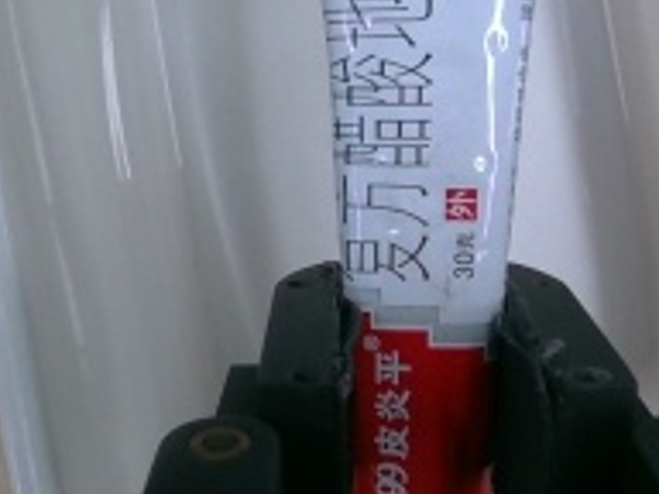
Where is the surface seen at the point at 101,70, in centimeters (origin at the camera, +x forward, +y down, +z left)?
(24.5, -5.6, 7.3)

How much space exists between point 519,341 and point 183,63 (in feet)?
0.609

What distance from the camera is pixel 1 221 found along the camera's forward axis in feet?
0.794

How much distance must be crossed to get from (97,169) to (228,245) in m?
0.048

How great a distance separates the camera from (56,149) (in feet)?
0.799

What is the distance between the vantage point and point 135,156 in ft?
0.800

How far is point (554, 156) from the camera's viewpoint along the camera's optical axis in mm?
247

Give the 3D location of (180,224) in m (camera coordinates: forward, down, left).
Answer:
(0.243, -0.007, 0.048)

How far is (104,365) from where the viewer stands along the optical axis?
240mm

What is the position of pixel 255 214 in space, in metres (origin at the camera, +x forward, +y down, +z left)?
(0.243, -0.010, 0.024)

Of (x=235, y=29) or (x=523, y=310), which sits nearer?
(x=523, y=310)

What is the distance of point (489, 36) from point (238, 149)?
0.170 meters

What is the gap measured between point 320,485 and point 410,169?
37 mm

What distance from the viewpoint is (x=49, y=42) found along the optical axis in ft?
0.805

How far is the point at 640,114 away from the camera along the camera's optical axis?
248 millimetres

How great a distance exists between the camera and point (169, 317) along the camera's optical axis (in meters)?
0.241

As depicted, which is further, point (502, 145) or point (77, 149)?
point (77, 149)

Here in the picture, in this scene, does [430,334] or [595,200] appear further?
[595,200]

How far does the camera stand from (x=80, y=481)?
238mm

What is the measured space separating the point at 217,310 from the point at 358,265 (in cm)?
15.7

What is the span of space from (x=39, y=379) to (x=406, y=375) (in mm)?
181
